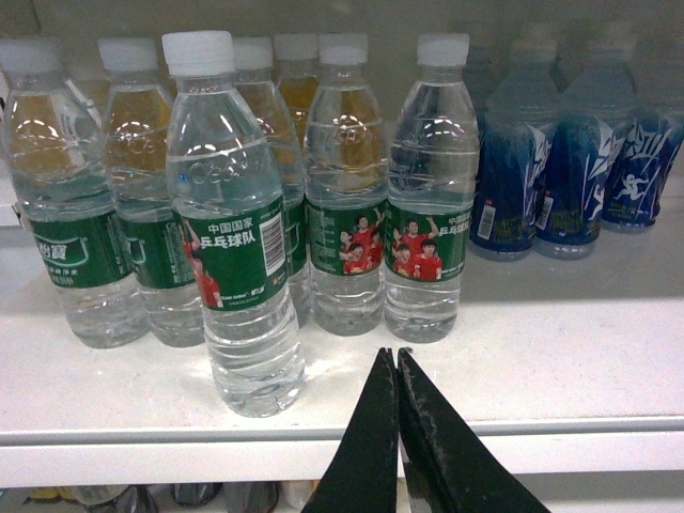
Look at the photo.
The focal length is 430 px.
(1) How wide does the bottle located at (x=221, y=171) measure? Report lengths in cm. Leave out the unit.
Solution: 5.2
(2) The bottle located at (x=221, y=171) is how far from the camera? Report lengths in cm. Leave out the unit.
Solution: 20.7
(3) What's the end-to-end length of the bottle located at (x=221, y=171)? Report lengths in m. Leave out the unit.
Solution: 0.227
